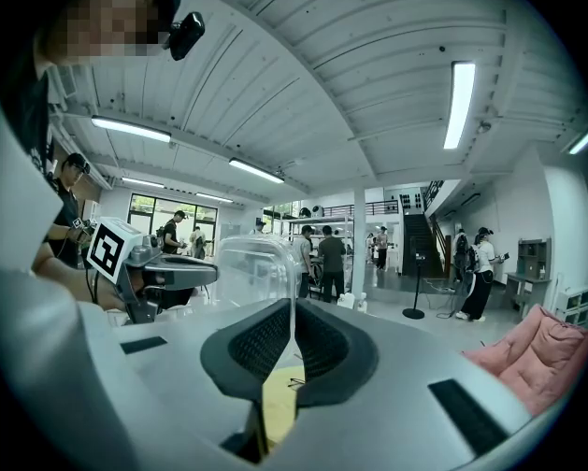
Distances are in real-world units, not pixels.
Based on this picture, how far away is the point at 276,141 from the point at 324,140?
0.816m

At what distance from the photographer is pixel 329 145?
2.118 meters

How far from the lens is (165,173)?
114.93 inches

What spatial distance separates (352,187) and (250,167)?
238.7 centimetres

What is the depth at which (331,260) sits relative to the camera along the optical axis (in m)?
2.336

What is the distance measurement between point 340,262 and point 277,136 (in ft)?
7.690

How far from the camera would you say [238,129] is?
5.897 feet

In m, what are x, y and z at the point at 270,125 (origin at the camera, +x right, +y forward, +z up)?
(-0.342, 1.744, 1.614)

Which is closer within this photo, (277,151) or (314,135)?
(314,135)

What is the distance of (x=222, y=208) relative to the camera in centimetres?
497.3

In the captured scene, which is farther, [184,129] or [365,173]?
[365,173]

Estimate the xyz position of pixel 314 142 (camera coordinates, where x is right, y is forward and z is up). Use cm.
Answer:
(34.8, 209.1, 155.4)

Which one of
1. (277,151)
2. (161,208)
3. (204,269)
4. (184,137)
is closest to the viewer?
(204,269)

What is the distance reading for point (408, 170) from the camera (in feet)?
7.854

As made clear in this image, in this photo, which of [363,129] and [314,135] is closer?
[363,129]

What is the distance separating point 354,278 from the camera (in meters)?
3.037

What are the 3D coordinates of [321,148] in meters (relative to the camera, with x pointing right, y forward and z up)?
(0.483, 2.234, 1.543)

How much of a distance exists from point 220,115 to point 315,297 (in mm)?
3684

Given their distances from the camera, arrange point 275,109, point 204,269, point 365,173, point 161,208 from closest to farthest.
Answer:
point 204,269, point 275,109, point 365,173, point 161,208

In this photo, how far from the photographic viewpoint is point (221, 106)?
4.300ft

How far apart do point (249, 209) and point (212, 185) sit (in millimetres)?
1660

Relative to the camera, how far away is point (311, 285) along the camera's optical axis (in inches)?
107.85

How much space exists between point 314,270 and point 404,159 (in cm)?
281.2
